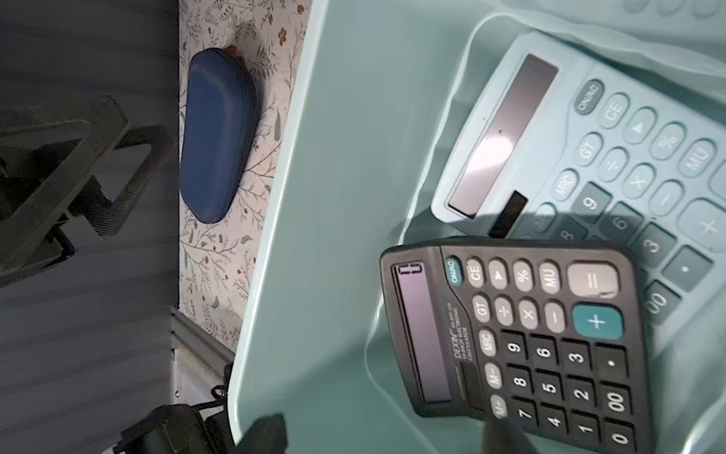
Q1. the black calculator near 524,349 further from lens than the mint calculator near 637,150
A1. Yes

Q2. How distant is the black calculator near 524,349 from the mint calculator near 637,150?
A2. Around 12.0 centimeters

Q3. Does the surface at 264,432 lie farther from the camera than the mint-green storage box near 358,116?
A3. No

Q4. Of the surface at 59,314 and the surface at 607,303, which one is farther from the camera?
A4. The surface at 59,314

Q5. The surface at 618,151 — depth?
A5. Around 21.1 centimeters

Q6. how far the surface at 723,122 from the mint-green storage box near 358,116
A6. Around 17.2 centimeters

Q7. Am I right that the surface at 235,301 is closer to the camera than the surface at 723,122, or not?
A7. No

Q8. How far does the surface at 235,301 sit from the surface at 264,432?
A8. Around 52.4 centimeters

